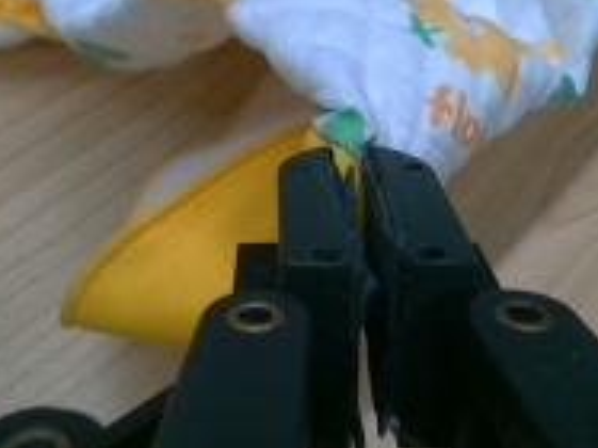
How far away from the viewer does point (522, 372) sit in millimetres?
65

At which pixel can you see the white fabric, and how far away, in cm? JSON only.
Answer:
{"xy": [385, 88], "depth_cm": 12.9}

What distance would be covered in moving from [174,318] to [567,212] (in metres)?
0.129

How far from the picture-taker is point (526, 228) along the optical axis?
0.647ft

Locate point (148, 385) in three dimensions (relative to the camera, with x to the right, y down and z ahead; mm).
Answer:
(-35, 38, 166)

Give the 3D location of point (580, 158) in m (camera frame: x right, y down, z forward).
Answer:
(0.085, -0.020, 0.211)

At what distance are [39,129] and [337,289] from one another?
147 mm

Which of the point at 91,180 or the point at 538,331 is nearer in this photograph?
the point at 538,331

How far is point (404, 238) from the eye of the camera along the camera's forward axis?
82 millimetres

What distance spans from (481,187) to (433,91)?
76 millimetres

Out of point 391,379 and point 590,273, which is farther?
point 590,273

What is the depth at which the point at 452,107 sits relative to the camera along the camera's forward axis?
13.5 cm

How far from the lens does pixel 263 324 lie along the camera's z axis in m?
0.071

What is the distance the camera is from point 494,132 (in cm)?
15.0

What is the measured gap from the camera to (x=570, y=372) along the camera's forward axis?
0.064 meters

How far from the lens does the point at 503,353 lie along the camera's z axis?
2.65 inches

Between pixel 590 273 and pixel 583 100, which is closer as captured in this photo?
pixel 590 273
